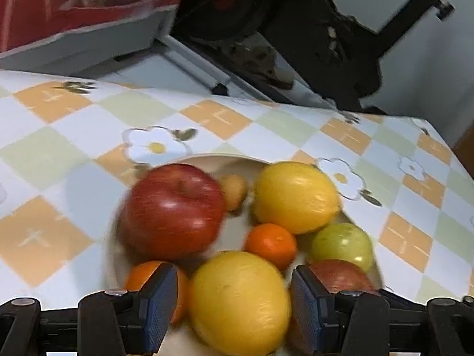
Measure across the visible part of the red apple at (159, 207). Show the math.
Actual span ≈ 5.7 cm
Opposite edges: (127, 198), (220, 226)
Apparent span = √((220 - 127)² + (226 - 198)²) = 97 px
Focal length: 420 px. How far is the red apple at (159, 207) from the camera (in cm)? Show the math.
Distance from the camera = focal length × actual span / apparent span = 420 × 5.7 / 97 = 24.7 cm
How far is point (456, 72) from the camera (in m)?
1.204
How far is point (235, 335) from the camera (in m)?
0.210
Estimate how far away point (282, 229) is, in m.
0.284
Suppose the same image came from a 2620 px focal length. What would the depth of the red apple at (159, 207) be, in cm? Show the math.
Distance from the camera = focal length × actual span / apparent span = 2620 × 5.7 / 97 = 154.0 cm
